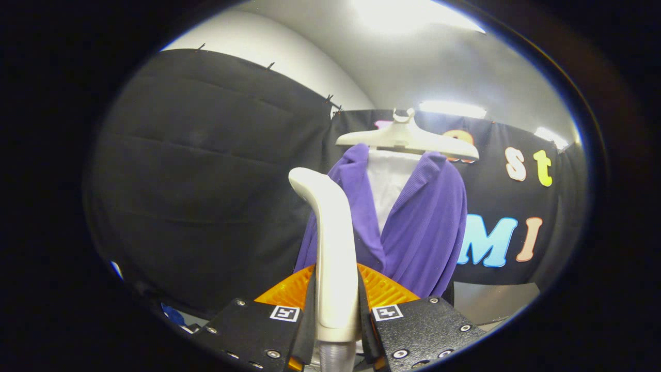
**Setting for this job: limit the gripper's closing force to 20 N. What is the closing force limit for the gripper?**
The gripper's closing force is limited to 20 N.

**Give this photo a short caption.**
Gripper facing a hanging purple garment

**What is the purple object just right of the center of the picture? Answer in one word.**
Cardigan

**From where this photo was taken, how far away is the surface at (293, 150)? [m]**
0.964 m

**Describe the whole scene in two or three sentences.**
A gripper with black and orange jaws holds a curved, off-white object upright in a fisheye view. Behind it, a piece of clothing hangs in front of dark curtains decorated with colorful letters. Bright lights shine from the pale ceiling above.

